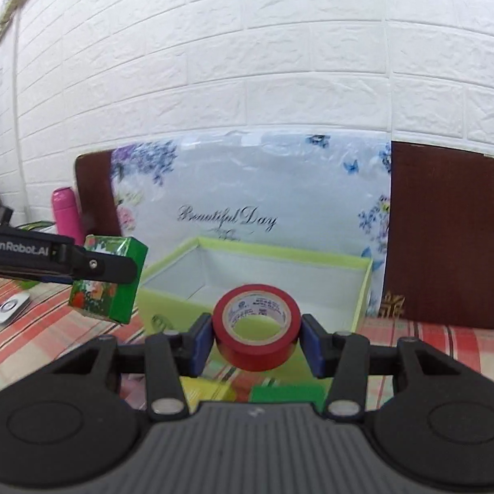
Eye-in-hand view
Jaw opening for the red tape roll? about 36 millimeters
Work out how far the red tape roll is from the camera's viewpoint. about 134 millimeters
